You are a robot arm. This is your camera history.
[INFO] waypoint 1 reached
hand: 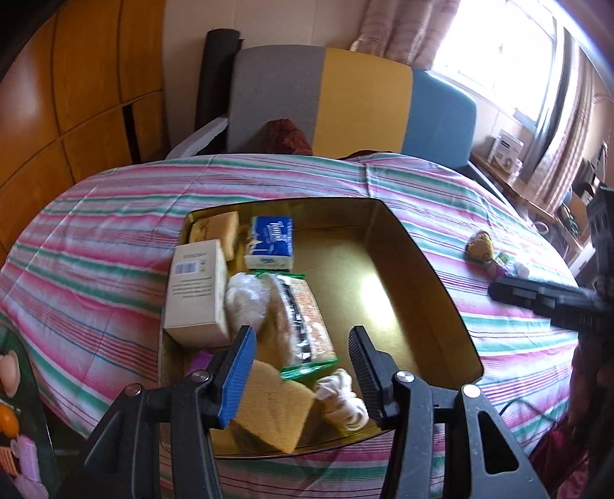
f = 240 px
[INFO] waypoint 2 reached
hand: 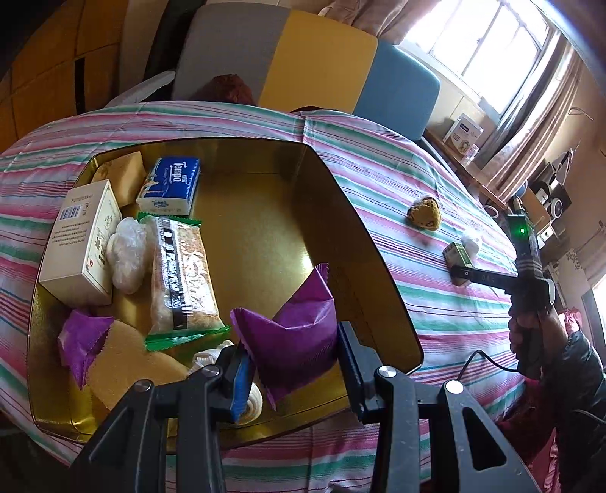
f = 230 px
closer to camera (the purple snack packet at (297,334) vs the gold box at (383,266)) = purple snack packet
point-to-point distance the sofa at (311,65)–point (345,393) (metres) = 0.995
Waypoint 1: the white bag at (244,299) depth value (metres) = 0.213
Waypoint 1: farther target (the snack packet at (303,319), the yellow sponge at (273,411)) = snack packet
